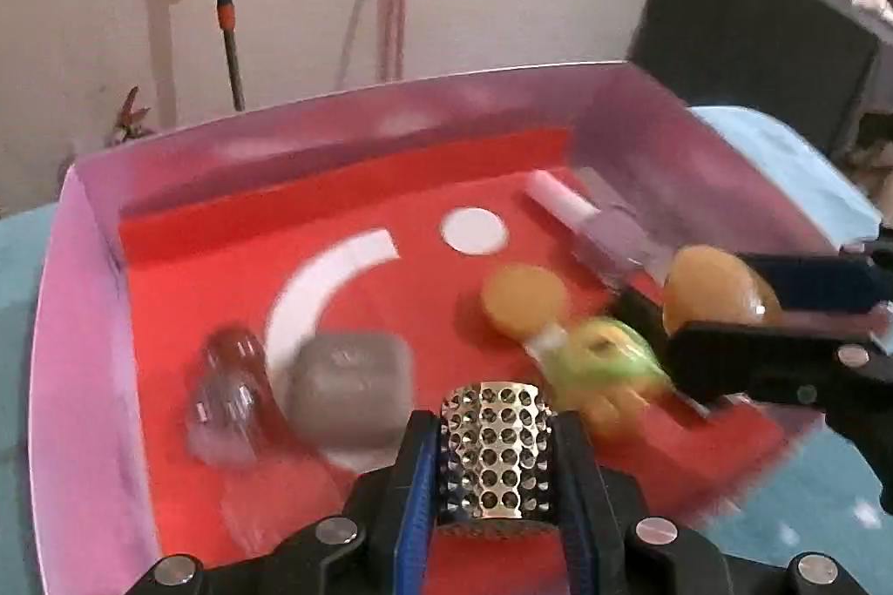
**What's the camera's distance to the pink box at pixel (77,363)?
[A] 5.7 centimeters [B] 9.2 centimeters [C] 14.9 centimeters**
C

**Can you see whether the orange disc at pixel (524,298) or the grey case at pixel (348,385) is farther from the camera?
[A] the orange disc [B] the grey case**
A

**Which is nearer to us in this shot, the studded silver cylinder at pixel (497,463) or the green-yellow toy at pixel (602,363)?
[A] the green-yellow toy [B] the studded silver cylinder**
B

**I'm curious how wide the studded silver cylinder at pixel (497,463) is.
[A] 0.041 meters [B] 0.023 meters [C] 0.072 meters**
B

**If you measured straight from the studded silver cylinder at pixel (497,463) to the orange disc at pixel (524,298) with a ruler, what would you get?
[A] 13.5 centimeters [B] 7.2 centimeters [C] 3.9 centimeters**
A

